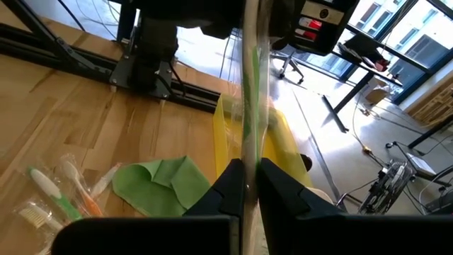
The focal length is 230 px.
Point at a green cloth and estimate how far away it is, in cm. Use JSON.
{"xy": [163, 186], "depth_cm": 38.4}
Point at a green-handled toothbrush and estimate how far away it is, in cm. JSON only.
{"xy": [47, 186], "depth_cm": 31.1}
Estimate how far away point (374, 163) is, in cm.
261.3
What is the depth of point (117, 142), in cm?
40.9
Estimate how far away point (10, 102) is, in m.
0.372
